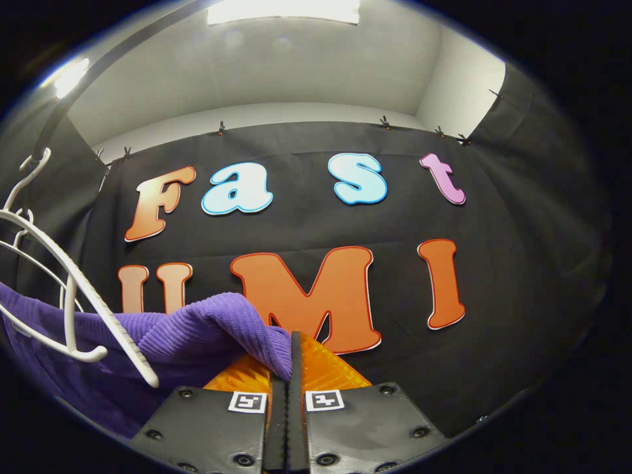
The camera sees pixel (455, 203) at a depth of 56 cm.
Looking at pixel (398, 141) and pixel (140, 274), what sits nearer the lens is pixel (140, 274).
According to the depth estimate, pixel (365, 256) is 45 cm from the camera.
